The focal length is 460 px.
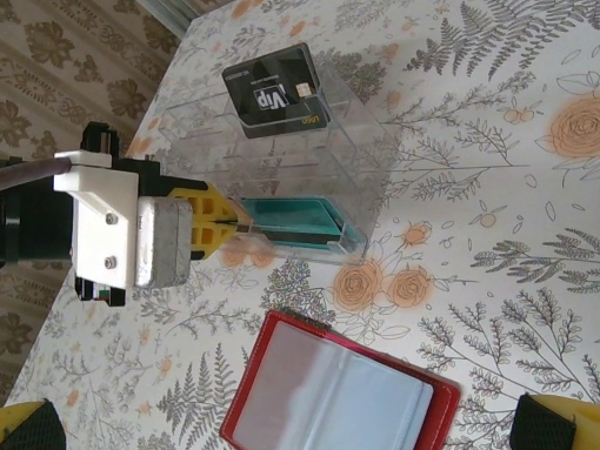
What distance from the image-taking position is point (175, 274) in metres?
0.208

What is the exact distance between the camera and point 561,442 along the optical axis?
79 mm

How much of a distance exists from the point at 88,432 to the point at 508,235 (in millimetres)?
440

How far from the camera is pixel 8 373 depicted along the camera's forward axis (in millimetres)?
669

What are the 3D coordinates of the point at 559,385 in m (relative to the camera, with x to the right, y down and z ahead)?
(0.129, 0.080, 0.227)

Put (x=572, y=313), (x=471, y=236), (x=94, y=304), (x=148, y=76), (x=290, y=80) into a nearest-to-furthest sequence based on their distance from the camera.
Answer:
(x=572, y=313), (x=471, y=236), (x=290, y=80), (x=94, y=304), (x=148, y=76)

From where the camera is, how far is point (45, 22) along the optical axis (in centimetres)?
68.2

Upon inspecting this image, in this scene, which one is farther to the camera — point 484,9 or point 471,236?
point 484,9

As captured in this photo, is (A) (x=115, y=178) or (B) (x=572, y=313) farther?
(B) (x=572, y=313)

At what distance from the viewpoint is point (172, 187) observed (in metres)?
0.268

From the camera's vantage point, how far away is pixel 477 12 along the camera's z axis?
375 mm

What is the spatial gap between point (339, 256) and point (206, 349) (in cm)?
15.0

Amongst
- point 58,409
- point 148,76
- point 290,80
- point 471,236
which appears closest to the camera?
point 471,236

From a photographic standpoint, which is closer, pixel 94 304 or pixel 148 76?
pixel 94 304

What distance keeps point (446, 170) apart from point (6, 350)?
0.683m

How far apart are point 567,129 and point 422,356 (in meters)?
0.163

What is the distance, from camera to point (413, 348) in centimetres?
28.3

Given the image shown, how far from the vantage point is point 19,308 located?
2.217 ft

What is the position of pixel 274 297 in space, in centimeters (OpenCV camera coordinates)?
(-2.1, 6.0, 37.5)

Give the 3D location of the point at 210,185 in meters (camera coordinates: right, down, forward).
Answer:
(-0.058, -0.025, 0.293)

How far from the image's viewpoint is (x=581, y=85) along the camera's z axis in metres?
0.292

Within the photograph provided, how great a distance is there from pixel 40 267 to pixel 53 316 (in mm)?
108

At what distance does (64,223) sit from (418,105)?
0.891 ft
